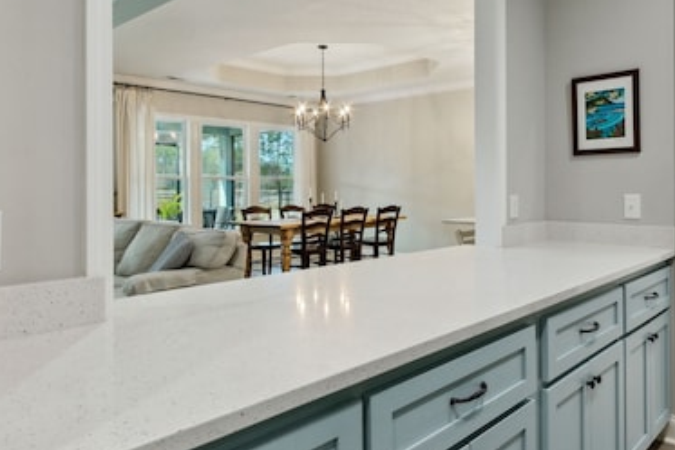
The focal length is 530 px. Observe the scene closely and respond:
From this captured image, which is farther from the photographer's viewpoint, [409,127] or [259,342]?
[409,127]

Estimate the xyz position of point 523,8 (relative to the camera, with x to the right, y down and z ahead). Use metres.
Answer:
(0.93, -1.08, 2.52)

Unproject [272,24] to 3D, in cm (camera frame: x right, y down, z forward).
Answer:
(-51, -162, 424)

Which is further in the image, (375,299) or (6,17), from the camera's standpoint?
(375,299)

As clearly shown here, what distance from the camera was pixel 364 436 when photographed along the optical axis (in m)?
0.95

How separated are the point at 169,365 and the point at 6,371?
25 centimetres

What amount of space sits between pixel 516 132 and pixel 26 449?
233 centimetres

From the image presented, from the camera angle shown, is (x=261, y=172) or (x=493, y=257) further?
(x=261, y=172)

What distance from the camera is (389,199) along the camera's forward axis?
305 inches

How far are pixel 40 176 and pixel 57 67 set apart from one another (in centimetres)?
23

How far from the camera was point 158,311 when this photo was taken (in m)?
1.32

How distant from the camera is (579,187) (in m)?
2.60

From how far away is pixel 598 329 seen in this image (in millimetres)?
1682

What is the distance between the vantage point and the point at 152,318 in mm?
1250

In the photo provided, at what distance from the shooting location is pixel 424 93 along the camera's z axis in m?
7.21

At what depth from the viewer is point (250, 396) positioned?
2.55 feet

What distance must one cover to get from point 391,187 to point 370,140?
808 mm

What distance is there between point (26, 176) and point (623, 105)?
2.40 m

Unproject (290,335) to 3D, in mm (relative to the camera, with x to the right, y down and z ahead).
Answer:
(-88, 215, 1091)

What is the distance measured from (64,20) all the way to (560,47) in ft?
7.64

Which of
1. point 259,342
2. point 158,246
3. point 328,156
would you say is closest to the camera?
point 259,342

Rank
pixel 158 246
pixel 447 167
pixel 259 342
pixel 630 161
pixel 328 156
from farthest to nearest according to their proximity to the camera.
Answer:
pixel 328 156
pixel 447 167
pixel 158 246
pixel 630 161
pixel 259 342

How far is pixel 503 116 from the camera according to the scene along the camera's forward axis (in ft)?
7.92
